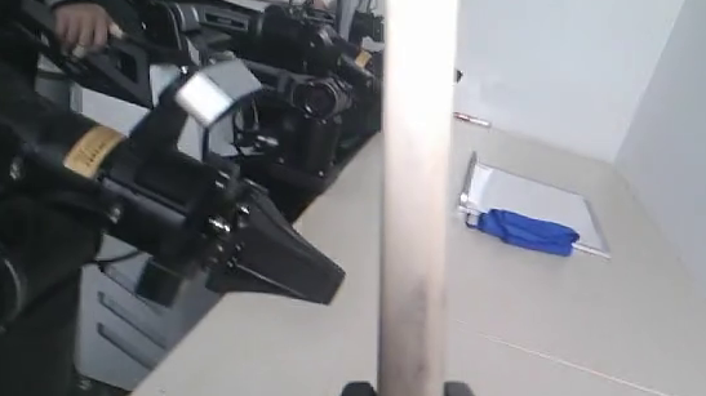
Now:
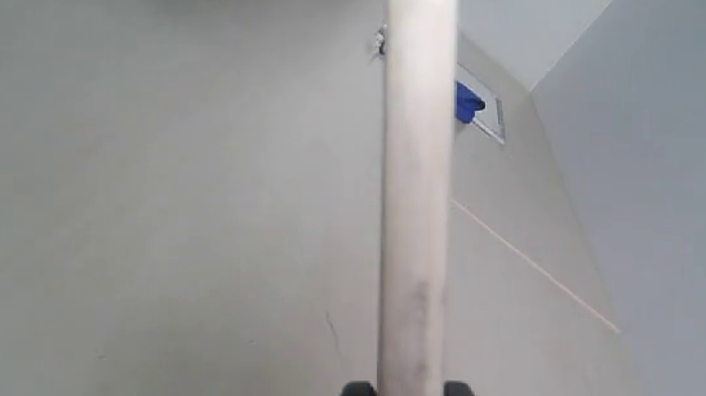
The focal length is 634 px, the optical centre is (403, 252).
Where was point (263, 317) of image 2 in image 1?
out of view
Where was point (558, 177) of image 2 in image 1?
[676, 267]
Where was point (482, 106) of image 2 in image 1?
[577, 236]
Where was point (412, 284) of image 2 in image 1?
moved
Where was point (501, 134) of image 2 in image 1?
[604, 247]
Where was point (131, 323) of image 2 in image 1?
out of view
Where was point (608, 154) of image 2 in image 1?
out of view
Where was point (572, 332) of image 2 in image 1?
out of view
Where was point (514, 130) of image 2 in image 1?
[614, 235]
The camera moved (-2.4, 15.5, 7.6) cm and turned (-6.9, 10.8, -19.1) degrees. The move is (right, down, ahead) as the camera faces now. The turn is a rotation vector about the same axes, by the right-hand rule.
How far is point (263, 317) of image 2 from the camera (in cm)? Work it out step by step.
Same point in image 1: out of view, so can't triangulate
Depth by eye ≈ 36.4 cm
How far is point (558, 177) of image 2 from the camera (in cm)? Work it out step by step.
Same point in image 1: (676, 267)
Lens distortion: small
Corrected for the turn = (676, 267) rotated by (6.9, -10.8, 19.1) degrees = (539, 257)
Disparity in y = 257 - 177 = 80 px
Pixels from centre = 257 - 252 = 5 px
Depth = (focal length * move down - pixels from centre * move ahead) / disparity = (634 * 15.5 - 5 * 7.6) / 80 = (9827 - 38) / 80 = 9789 / 80 = 122.4 cm
